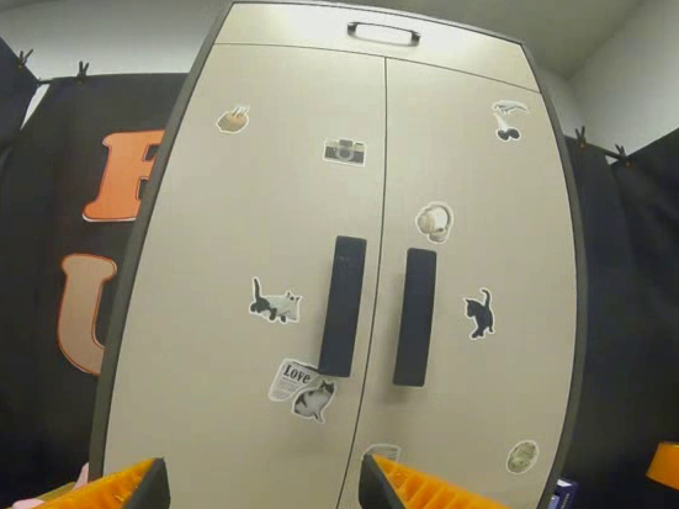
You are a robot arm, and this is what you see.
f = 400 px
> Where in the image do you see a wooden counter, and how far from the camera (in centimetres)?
I can't find the wooden counter in this picture.
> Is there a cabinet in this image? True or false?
True
